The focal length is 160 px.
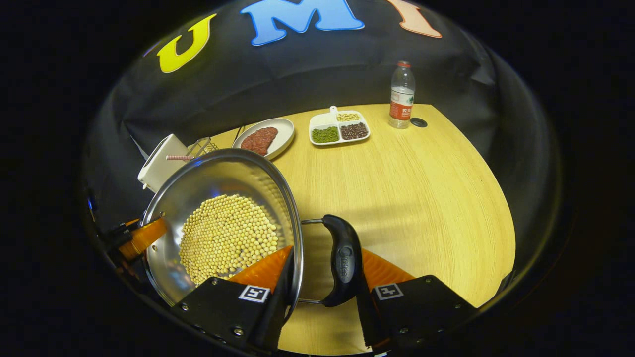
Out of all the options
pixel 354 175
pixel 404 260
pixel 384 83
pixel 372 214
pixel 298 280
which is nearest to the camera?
pixel 298 280

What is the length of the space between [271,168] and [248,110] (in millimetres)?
489

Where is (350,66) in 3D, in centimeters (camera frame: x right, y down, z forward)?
(9.4, -38.3, 33.7)

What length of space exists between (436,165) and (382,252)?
0.203 meters

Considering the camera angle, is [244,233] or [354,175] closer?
[244,233]

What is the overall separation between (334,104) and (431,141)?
0.336 meters

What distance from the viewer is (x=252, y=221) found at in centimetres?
18.3

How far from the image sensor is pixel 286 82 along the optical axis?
395mm

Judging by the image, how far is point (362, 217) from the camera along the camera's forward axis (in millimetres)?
208

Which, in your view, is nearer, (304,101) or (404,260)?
(404,260)

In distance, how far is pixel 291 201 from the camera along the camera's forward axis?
0.117 metres

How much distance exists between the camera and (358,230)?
0.646ft

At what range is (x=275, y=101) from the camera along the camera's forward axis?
0.459 m

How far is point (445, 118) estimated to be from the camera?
0.321 meters

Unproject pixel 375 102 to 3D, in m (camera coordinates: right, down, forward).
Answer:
(0.190, -0.303, 0.445)

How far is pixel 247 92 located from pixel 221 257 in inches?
21.12

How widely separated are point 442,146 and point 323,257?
33.7 cm

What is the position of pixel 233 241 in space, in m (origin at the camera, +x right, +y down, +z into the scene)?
(-0.107, 0.086, 0.169)

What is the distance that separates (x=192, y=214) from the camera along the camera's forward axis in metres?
0.197

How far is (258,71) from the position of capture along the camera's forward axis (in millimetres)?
349

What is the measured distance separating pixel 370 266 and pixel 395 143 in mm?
279

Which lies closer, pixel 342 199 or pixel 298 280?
pixel 298 280

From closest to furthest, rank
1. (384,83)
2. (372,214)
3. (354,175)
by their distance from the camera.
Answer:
(372,214) < (354,175) < (384,83)
